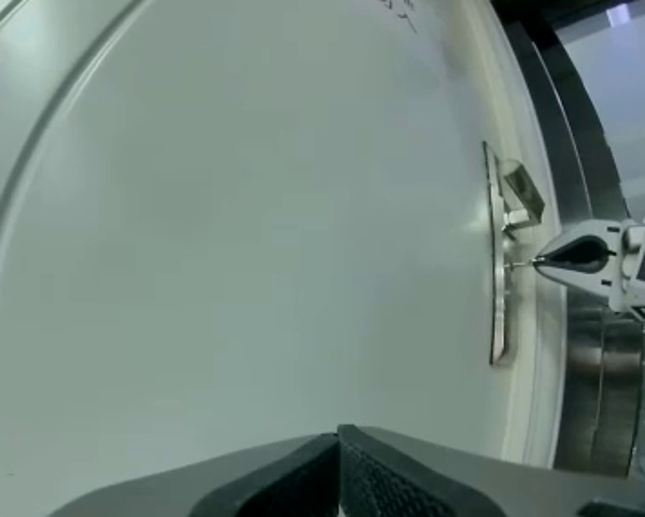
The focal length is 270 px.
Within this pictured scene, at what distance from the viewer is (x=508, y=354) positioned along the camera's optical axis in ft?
1.024

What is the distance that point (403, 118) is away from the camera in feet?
0.864

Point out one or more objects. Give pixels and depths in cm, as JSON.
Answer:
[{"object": "plate", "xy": [500, 291], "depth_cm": 31.9}, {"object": "key", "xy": [535, 263], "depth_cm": 30.1}]

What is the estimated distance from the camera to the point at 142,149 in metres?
0.125

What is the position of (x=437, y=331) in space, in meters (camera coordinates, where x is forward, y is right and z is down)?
(0.233, 0.107, 0.065)

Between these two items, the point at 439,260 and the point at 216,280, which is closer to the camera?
the point at 216,280

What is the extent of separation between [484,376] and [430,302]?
0.477 ft

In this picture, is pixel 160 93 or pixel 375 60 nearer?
pixel 160 93

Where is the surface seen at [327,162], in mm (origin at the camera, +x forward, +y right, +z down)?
(193, 3, -69)

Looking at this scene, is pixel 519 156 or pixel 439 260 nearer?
pixel 439 260

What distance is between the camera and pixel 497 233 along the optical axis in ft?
1.121

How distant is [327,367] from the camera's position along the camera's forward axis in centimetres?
16.1

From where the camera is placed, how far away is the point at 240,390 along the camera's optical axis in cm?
12.9

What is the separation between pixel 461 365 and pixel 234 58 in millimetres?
330

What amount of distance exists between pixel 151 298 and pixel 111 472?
8.5cm

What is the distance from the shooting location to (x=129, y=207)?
11.8cm

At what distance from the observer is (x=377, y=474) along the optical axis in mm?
69

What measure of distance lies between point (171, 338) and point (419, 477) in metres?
0.118
